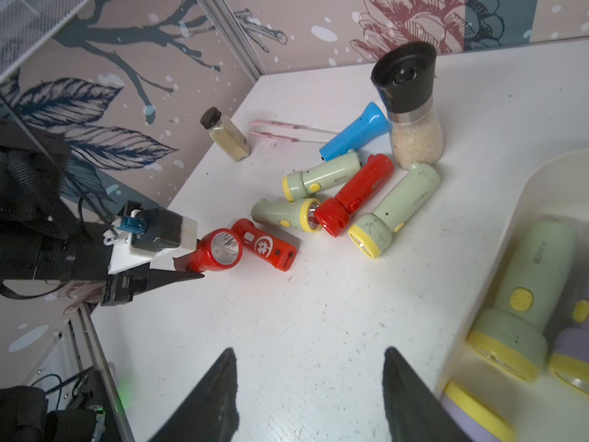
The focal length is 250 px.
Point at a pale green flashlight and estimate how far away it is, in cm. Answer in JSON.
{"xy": [337, 171], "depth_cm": 36.0}
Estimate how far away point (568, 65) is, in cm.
30.5
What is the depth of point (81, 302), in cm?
59.1
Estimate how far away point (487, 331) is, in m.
0.190
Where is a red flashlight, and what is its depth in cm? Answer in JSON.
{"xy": [335, 212], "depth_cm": 31.7}
